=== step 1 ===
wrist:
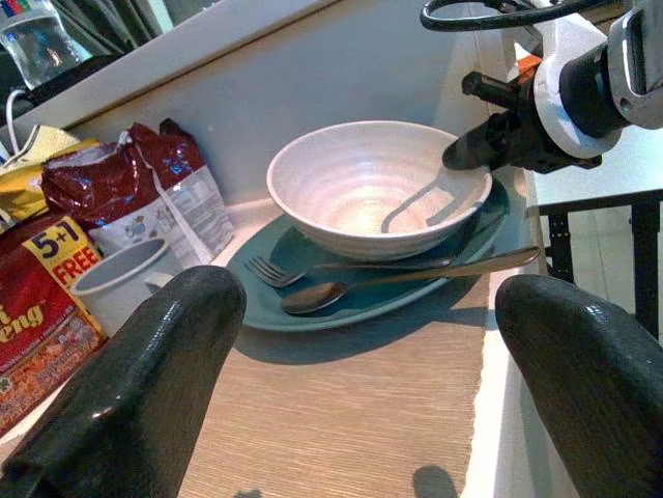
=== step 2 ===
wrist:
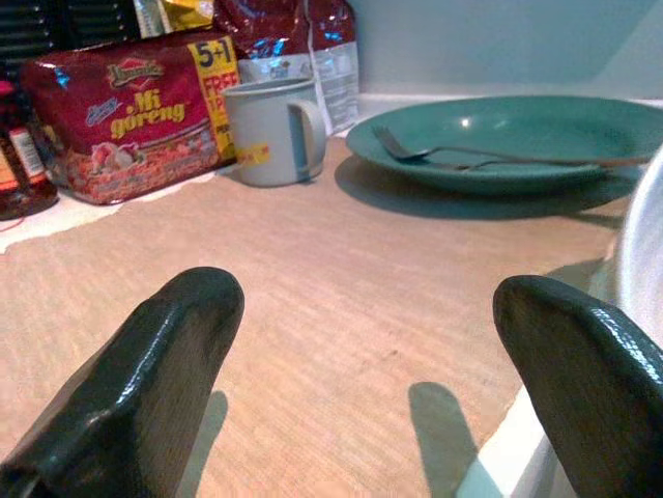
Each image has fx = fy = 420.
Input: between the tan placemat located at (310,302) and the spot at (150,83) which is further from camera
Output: The spot at (150,83)
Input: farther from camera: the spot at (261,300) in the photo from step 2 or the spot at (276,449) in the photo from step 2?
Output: The spot at (261,300) in the photo from step 2
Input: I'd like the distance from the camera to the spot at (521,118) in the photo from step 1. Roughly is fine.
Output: 25 centimeters
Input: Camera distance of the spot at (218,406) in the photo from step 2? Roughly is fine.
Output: 15 centimeters
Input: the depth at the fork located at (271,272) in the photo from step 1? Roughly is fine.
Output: 37 centimeters
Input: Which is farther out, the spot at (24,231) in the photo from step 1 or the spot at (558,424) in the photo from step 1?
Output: The spot at (24,231) in the photo from step 1
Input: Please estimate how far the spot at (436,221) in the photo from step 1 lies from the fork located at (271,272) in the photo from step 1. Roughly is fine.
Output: 15 centimeters
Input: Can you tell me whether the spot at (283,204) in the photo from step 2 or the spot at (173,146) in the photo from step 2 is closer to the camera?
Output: The spot at (283,204) in the photo from step 2
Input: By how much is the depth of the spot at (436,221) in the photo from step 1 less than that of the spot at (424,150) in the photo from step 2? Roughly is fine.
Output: 5 centimeters
